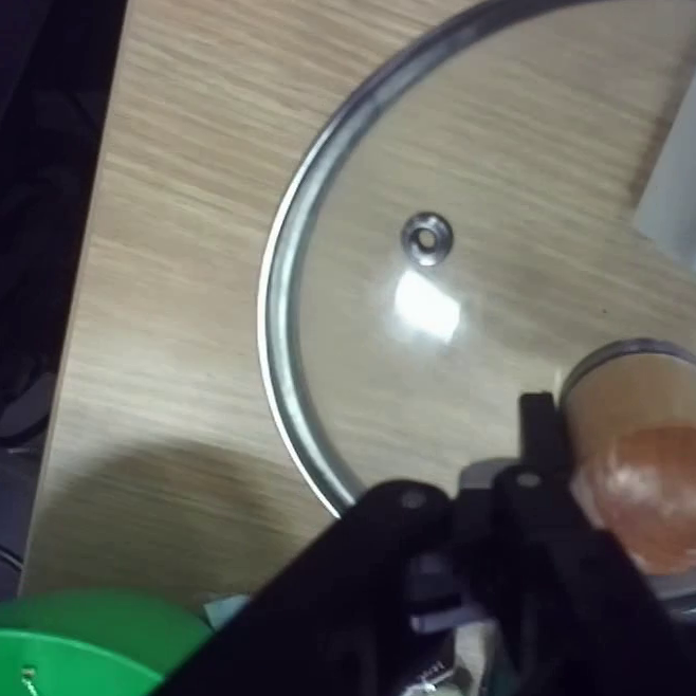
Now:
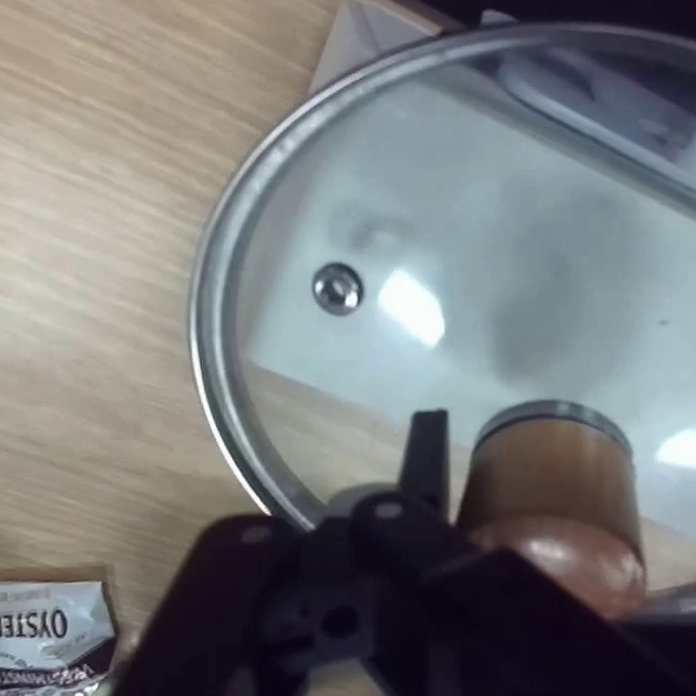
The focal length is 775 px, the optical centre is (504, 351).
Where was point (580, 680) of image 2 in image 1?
on the gripper
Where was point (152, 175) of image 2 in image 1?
[536, 169]
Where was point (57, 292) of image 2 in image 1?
[445, 285]
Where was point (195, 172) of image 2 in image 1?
[571, 163]
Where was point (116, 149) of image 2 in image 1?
[509, 151]
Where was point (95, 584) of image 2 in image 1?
hidden
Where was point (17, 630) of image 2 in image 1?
hidden
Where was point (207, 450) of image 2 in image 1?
hidden
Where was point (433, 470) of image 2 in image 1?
on the gripper
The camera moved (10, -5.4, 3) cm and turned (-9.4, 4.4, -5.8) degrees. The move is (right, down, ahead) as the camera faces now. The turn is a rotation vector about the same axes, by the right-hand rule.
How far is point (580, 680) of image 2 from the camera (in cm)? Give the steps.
In image 1: it moves with the camera, so can't triangulate
Estimated depth ≈ 7.6 cm
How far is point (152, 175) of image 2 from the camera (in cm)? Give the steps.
In image 1: (536, 169)
Lens distortion: small
Without the rotation = (536, 169) rotated by (9.4, -4.4, 5.8) degrees = (502, 30)
Parallax in x = 502 - 152 = 350 px
Pixels from centre = 502 - 504 = -2 px
Depth = (focal length · move right - pixels from centre · move ahead) / parallax = (775 · 10 - (-2) · 3) / 350 = (7750 - (-6)) / 350 = 7756 / 350 = 22.2 cm
